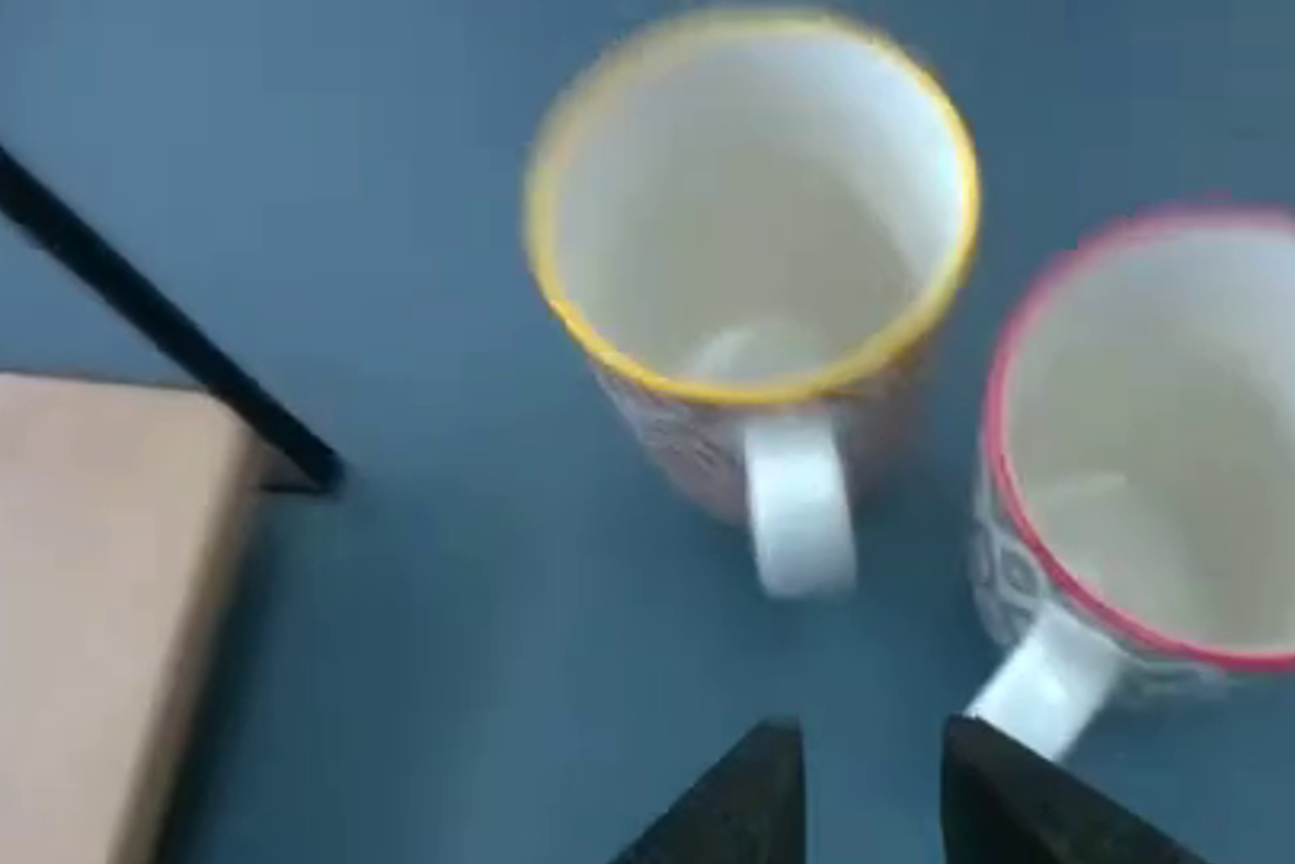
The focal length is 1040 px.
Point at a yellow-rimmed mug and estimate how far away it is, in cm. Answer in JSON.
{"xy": [753, 228], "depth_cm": 22.7}
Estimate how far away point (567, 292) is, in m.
0.193
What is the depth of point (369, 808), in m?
0.271
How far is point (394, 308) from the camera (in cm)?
31.4
